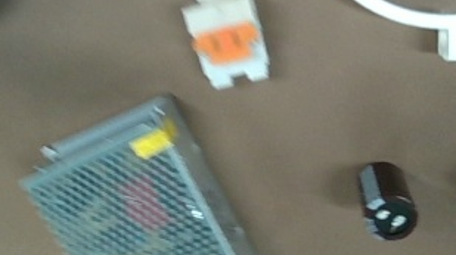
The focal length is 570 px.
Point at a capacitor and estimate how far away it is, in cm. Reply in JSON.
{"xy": [388, 207], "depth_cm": 31.5}
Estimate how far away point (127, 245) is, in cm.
35.3
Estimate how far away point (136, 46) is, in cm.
35.0
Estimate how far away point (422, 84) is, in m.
0.339
